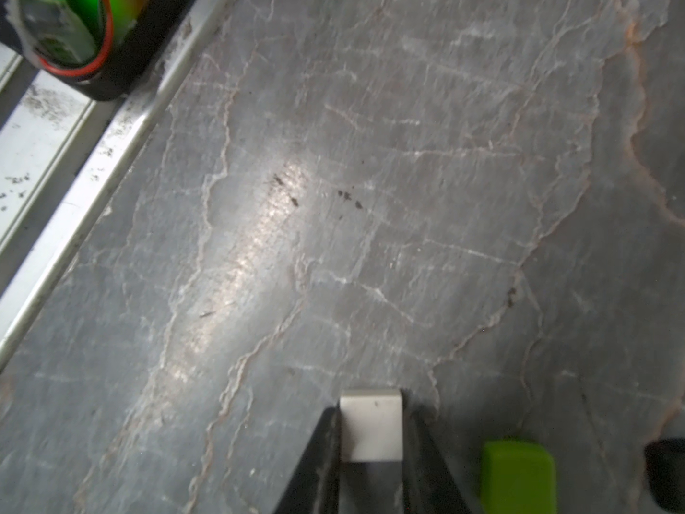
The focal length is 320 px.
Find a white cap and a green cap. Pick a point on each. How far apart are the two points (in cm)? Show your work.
White cap: pixel (370, 433), depth ≈ 9.0 cm
Green cap: pixel (518, 480), depth ≈ 8.8 cm
Gap across the image ≈ 4.2 cm
Depth gap = 9.0 − 8.8 = 0.2 cm
Distance = √(gap across the image² + depth gap²) = √(4.2² + 0.2²) = 4.2 cm
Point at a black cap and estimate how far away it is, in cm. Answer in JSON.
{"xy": [682, 472], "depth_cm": 8.9}
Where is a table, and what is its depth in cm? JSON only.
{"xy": [381, 201], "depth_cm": 10.2}
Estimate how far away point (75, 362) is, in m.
0.099
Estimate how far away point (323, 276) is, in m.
0.100
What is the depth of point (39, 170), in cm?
10.3
